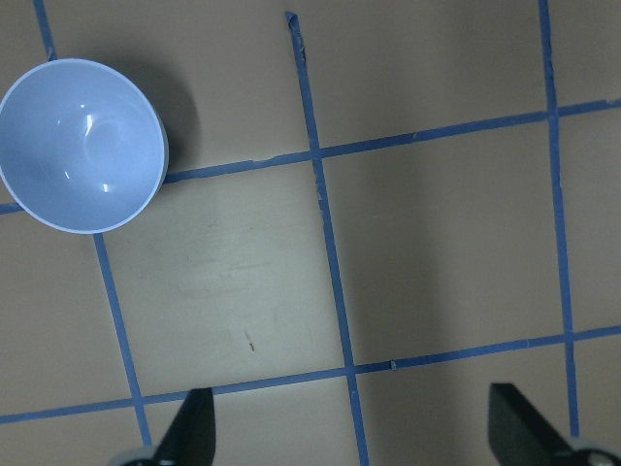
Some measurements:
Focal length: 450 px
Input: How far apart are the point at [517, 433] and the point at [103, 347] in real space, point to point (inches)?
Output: Looks like 18.7 inches.
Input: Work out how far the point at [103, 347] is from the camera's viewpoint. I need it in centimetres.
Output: 49.6 centimetres, roughly.
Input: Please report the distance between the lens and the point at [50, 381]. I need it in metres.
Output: Close to 0.503 metres.
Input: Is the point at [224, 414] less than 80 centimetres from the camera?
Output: Yes
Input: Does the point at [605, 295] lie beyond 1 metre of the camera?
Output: No
